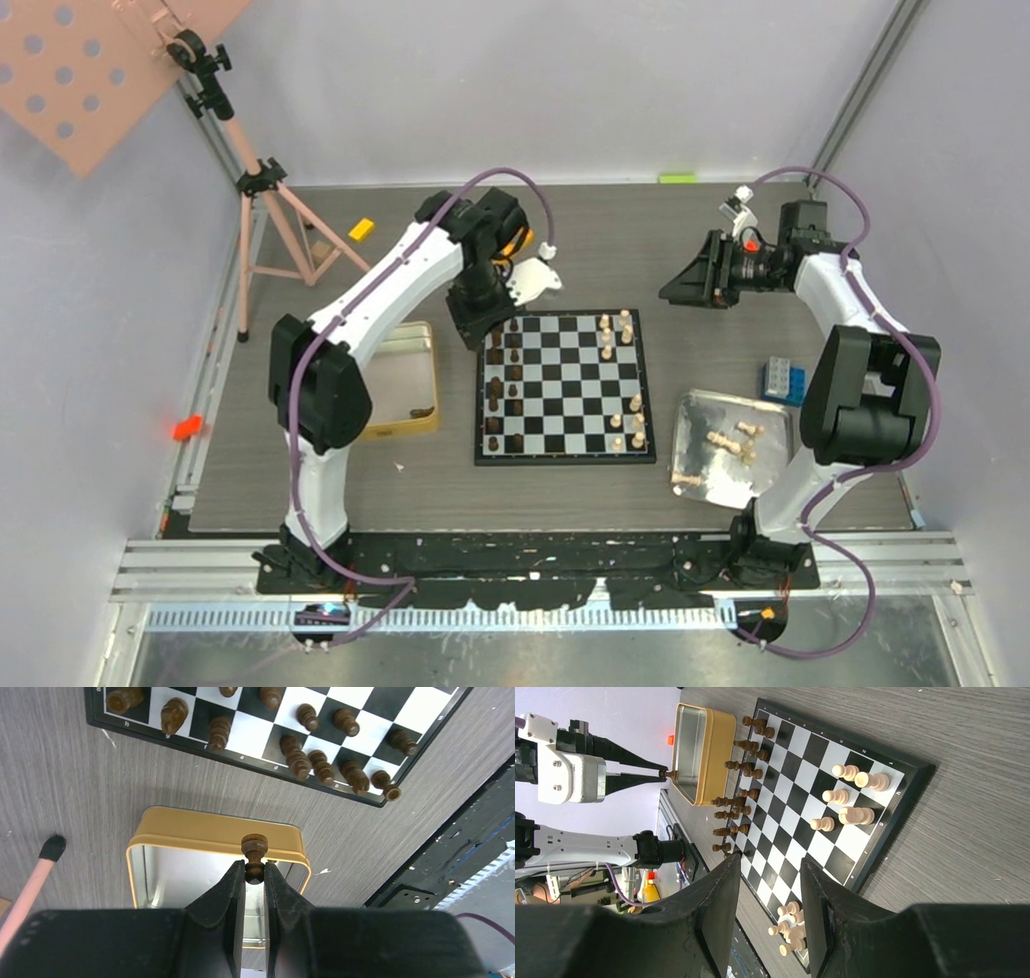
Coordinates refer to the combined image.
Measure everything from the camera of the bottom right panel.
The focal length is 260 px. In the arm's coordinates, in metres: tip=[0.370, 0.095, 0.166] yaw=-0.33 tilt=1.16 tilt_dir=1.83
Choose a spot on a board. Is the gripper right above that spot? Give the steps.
Board: at (806, 765)
Going straight down, the gripper lands at: (901, 849)
Offset right in the image ≈ -0.109 m
Offset up in the image ≈ 0.096 m
Image right, in the arm's axes = (cos(yaw), sin(yaw)) = (cos(-0.33), sin(-0.33)) = (0.946, -0.324)
Image up, in the arm's axes = (-sin(yaw), cos(yaw)) = (0.324, 0.946)
Move = offset right × image right + offset up × image up = -0.109 × (0.946, -0.324) + 0.096 × (0.324, 0.946) = (-0.072, 0.126) m
Goal = tip + move = (0.370, 0.095) + (-0.072, 0.126) = (0.298, 0.221) m
Distance to move = √((-0.072)² + 0.126²) = 0.145 m
Lined up (within 0.02 m)? 0.145 ≥ 0.02, so no
